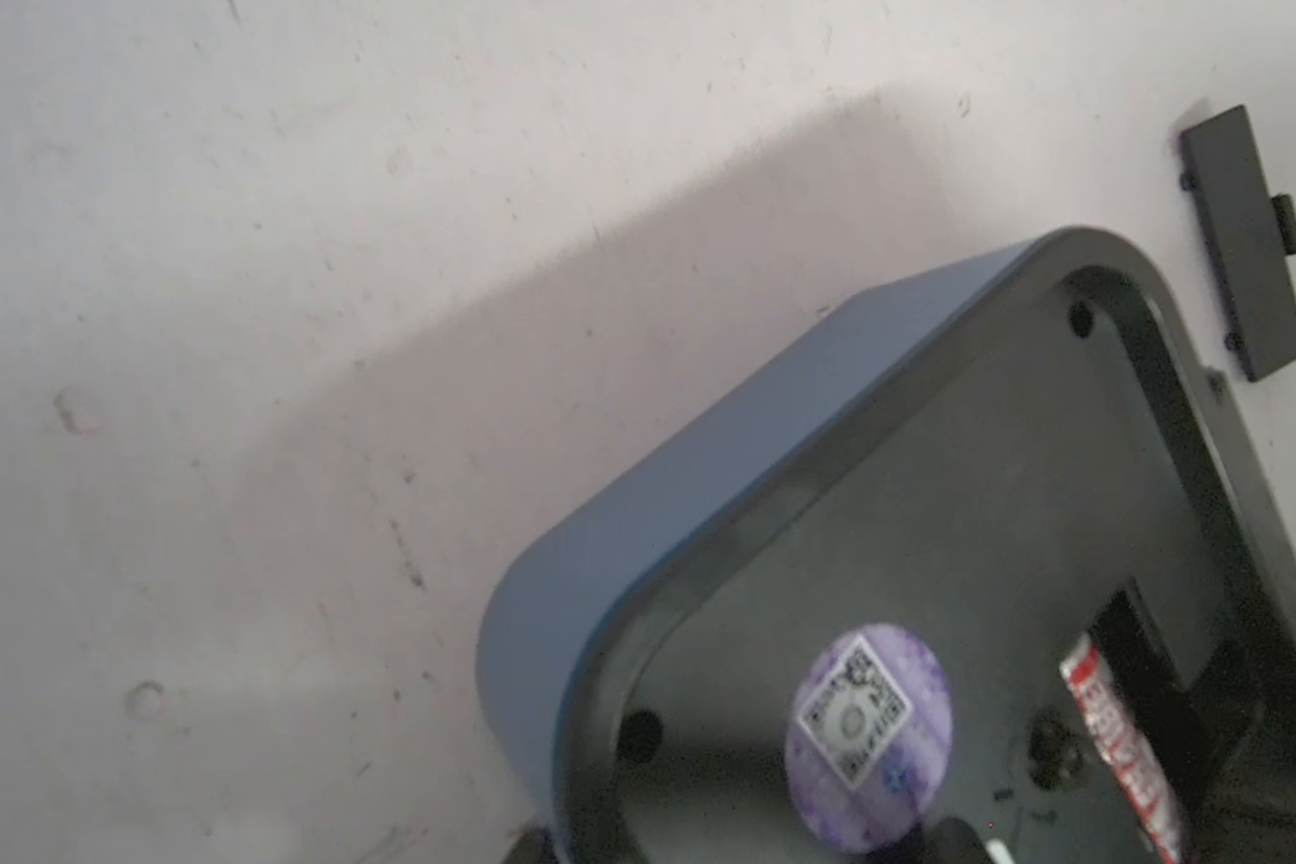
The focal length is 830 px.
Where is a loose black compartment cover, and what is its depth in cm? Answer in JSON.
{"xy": [1242, 240], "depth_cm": 17.7}
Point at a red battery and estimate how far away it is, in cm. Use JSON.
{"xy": [1129, 762], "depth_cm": 11.6}
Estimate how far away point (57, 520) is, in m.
0.091
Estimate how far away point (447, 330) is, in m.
0.110
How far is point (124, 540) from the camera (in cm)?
9.3
